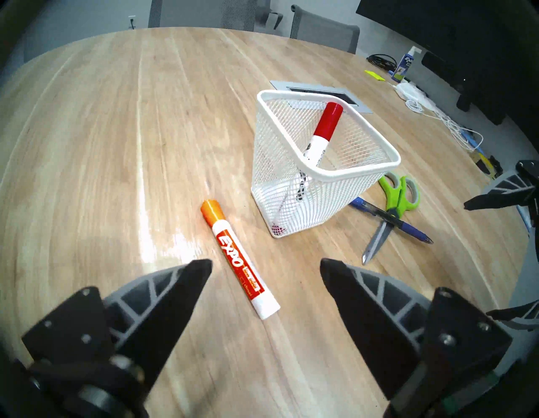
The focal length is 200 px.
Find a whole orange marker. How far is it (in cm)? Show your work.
Location: (238, 261)
Edge pixels: (203, 201), (271, 315)
Span in pixels = sqrt((271 - 203)^2 + (315 - 201)^2) = 133 px
Actual span ≈ 11.9 cm
Depth = focal length * actual span / span in pixels = 200 * 11.9 / 133 = 17.9 cm
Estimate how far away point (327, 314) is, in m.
0.178
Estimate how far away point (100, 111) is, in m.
0.260
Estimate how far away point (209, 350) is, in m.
0.141
